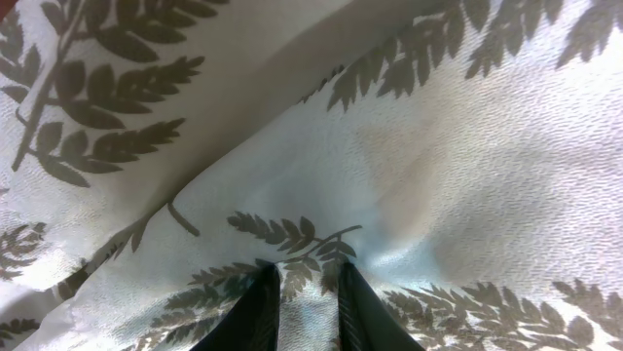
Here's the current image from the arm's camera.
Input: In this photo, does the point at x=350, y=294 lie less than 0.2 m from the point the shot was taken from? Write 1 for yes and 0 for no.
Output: 1
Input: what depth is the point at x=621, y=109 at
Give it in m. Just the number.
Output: 0.076
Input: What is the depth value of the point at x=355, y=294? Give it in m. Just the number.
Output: 0.075
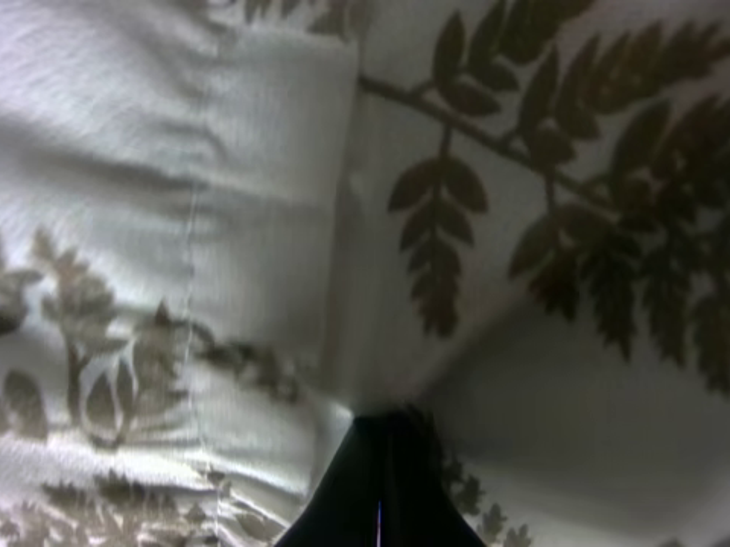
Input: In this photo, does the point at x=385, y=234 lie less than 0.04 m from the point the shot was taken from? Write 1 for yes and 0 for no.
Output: 0
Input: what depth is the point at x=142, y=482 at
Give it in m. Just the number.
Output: 0.096
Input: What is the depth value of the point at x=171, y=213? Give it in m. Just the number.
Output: 0.075
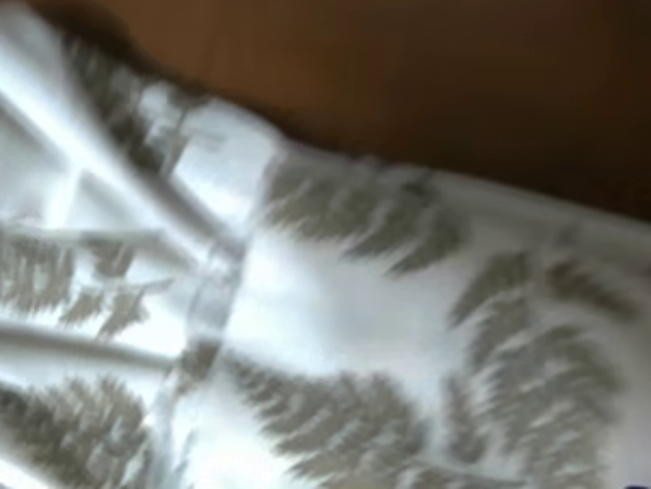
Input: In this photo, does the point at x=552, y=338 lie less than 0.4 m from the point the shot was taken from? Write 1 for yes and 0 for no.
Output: 1
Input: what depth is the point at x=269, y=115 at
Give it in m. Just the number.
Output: 0.263
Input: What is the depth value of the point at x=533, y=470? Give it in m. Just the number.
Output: 0.228
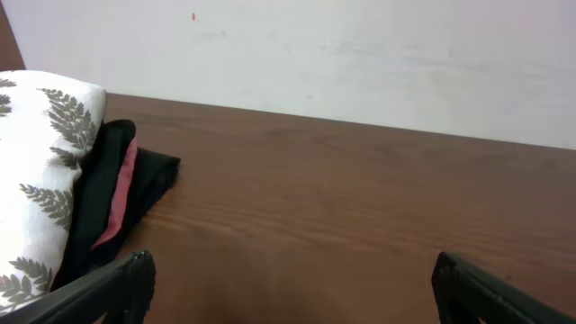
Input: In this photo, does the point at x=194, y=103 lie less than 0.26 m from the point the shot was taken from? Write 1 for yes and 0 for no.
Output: 0
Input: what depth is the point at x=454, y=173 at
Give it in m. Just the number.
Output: 0.492
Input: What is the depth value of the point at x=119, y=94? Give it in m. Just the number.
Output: 0.620
